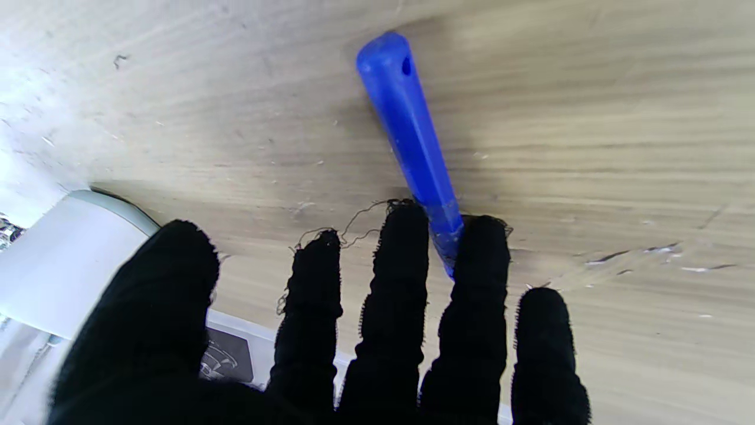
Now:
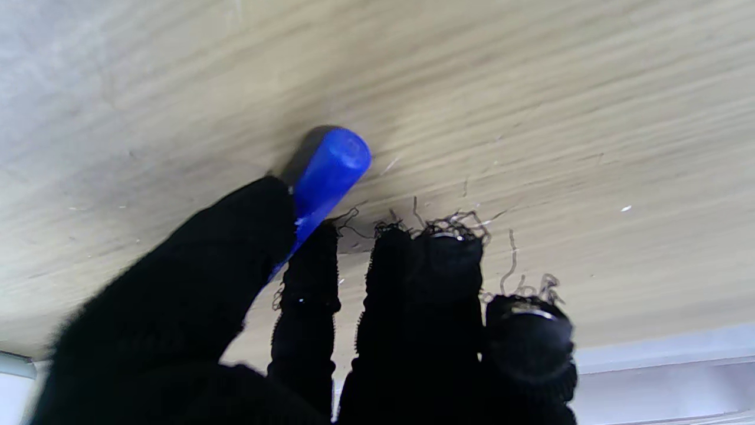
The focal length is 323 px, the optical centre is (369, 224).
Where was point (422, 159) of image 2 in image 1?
[685, 167]
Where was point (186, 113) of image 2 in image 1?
[462, 40]
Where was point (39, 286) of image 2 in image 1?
[217, 176]
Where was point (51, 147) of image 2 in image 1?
[315, 45]
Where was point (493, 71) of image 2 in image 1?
out of view
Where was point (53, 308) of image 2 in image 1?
[214, 199]
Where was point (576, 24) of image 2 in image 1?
out of view
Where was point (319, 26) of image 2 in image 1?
out of view
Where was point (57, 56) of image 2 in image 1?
out of view
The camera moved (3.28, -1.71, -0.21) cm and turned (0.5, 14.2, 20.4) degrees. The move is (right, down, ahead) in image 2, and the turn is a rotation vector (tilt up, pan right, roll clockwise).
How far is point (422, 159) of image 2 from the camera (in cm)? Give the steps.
In image 1: (685, 167)
Lens distortion: small
Corrected for the turn = (685, 167) rotated by (-0.5, -14.2, -20.4) degrees = (527, 103)
Disparity in x = 527 − 422 = 105 px
Pixels from centre = 527 − 369 = 158 px
Depth = (focal length × move right − pixels from centre × move ahead) ÷ disparity = (323 × 3.28 − 158 × (-0.21)) ÷ 105 = (1059.44 − (-33.18)) ÷ 105 = 1092.62 ÷ 105 = 10.4 cm
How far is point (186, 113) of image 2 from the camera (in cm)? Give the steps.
In image 1: (462, 40)
Lens distortion: small
Corrected for the turn = (462, 40) rotated by (-0.5, -14.2, -20.4) degrees = (314, 40)
Disparity in x = 314 − 186 = 128 px
Pixels from centre = 314 − 369 = -55 px
Depth = (focal length × move right − pixels from centre × move ahead) ÷ disparity = (323 × 3.28 − (-55) × (-0.21)) ÷ 128 = (1059.44 − 11.55) ÷ 128 = 1047.89 ÷ 128 = 8.2 cm
